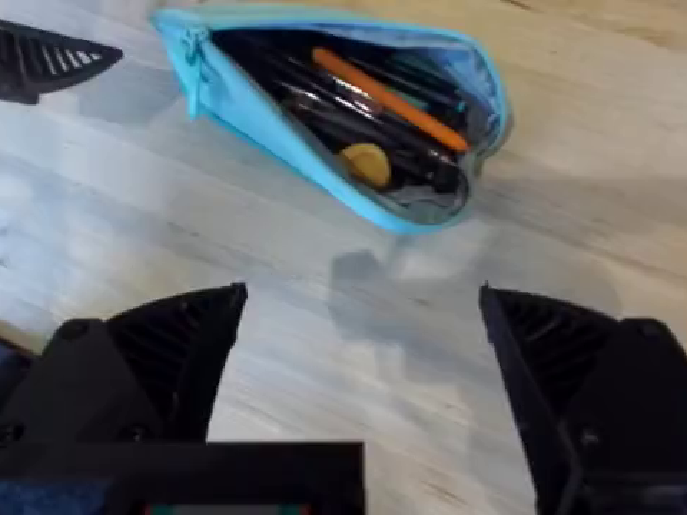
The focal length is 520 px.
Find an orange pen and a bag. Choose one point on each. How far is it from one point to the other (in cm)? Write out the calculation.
Orange pen: at (387, 97), depth ≈ 32.4 cm
Bag: at (338, 115), depth ≈ 33.7 cm
Offset in the image plane ≈ 3.1 cm
Depth offset = 33.7 - 32.4 = 1.3 cm
Straight-line distance = √(offset in the image plane² + depth offset²) = √(3.1² + 1.3²) = 3.4 cm
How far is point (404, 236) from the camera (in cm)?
37.2
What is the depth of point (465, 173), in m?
0.319
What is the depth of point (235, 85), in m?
0.296
